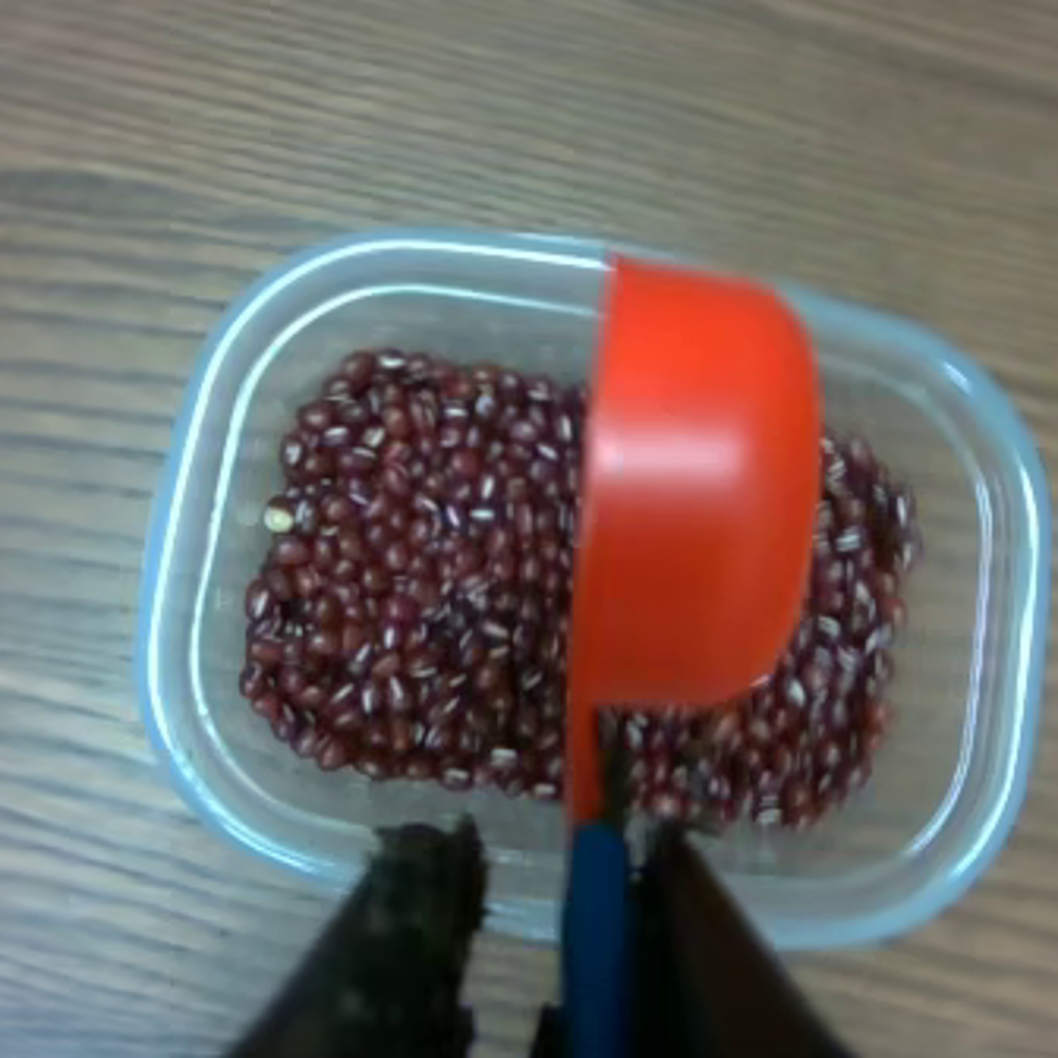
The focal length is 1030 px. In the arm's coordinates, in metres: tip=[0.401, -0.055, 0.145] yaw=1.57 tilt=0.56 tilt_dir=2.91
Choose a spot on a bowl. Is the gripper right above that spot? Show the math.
Bowl: pixel (464, 294)
Spot straight below the gripper: (482, 740)
Offset right in the picture: about -0.007 m
Offset up in the picture: about 0.083 m
Picture right, in the arm's axes = (cos(yaw), sin(yaw)) = (cos(1.57), sin(1.57)) = (0.001, 1.000)
Picture up, in the arm's axes = (-sin(yaw), cos(yaw)) = (-1.000, 0.001)
Move = offset right * picture right + offset up * picture up = -0.007 * (0.001, 1.000) + 0.083 * (-1.000, 0.001) = (-0.083, -0.007) m
Goal = tip + move = (0.401, -0.055) + (-0.083, -0.007) = (0.318, -0.062) m
Length of the move = sqrt((-0.083)^2 + (-0.007)^2) = 0.083 m
Lined up (within 0.02 m)? 0.083 >= 0.02, so no
